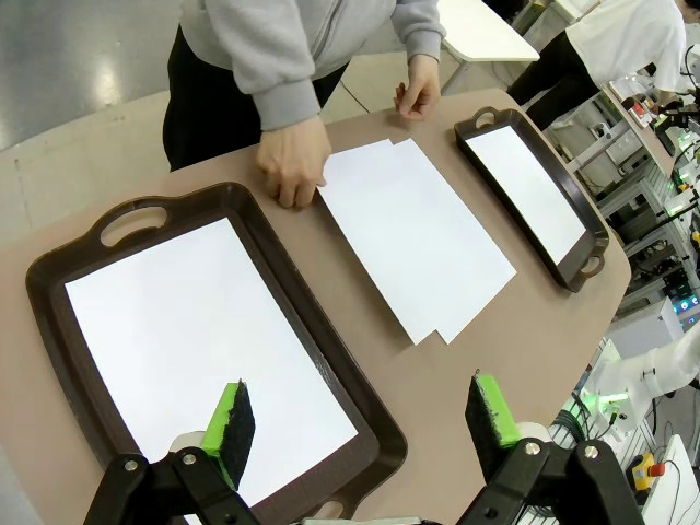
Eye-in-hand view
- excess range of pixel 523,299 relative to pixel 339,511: 25.4 cm
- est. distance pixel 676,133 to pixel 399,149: 284.0 cm
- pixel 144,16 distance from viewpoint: 175.6 cm
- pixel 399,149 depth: 64.0 cm
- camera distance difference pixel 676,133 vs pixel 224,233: 160.5 cm
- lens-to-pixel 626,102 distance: 152.9 cm
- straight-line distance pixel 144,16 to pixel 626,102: 267.7 cm
